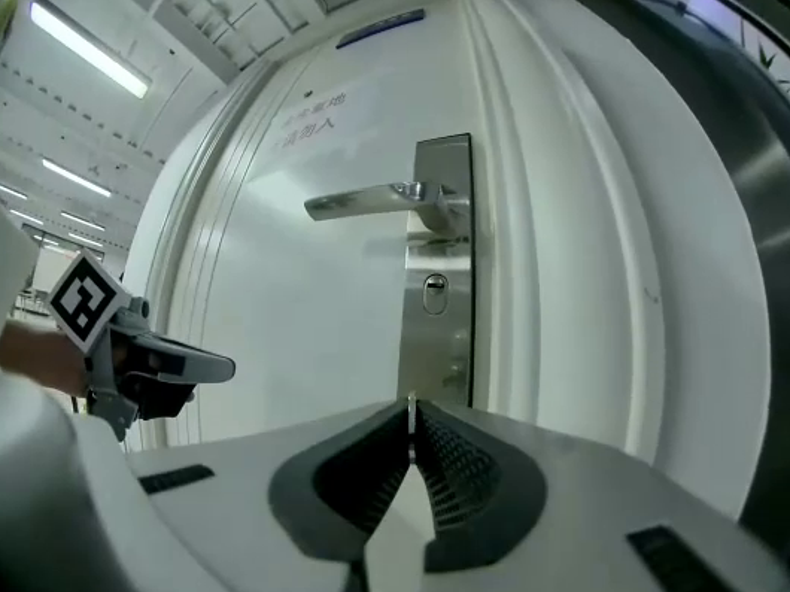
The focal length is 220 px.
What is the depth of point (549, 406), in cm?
13.9
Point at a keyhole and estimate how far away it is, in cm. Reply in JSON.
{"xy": [435, 291], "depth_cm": 21.3}
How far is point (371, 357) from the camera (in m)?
0.23
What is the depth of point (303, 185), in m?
0.33
